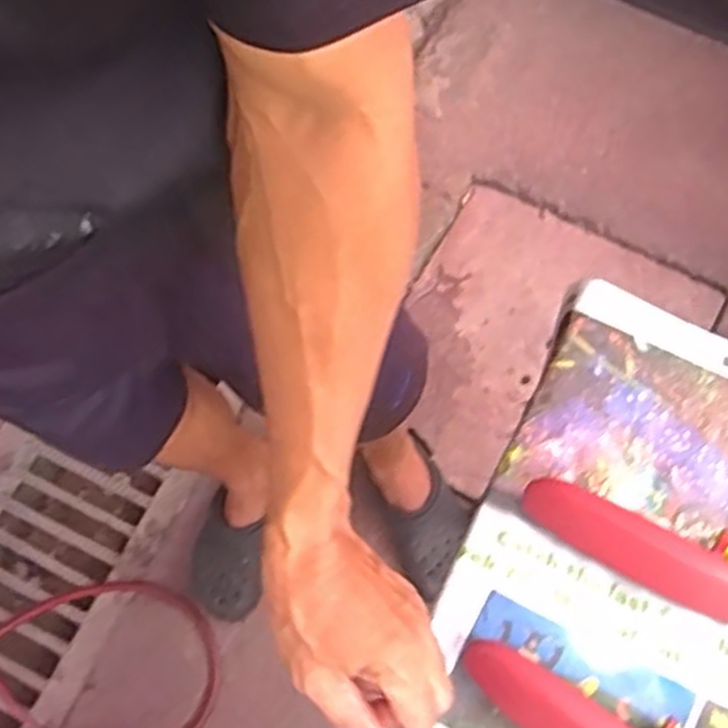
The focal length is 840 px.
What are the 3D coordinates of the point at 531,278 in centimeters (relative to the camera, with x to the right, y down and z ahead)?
(27.7, -13.9, 138.1)

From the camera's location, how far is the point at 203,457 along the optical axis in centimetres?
102.2

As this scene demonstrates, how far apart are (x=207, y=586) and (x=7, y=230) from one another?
3.103ft

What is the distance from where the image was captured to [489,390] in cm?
131.8

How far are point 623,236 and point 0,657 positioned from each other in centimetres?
115.2

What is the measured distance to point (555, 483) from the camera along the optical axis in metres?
0.537

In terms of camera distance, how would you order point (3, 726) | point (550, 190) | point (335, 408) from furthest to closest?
point (550, 190)
point (3, 726)
point (335, 408)

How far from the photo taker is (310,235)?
369 millimetres

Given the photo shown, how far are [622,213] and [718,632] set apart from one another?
99.8 centimetres

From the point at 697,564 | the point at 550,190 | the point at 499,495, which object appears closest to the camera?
the point at 697,564

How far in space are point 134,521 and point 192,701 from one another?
286 millimetres

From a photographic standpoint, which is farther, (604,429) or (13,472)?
(13,472)

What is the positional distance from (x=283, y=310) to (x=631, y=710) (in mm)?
333

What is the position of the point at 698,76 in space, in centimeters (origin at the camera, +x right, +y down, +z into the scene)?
(58.5, -50.1, 146.5)

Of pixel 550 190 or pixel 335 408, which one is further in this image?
pixel 550 190

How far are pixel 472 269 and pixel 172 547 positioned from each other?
64.9 cm

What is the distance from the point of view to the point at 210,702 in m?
1.211

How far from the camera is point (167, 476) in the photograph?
4.361 ft

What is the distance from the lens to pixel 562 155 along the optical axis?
4.728ft

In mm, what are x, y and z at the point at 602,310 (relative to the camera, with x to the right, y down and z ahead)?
(173, -39, 600)

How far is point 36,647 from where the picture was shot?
1257 mm

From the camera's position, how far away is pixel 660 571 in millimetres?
508

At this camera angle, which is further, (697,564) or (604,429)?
(604,429)
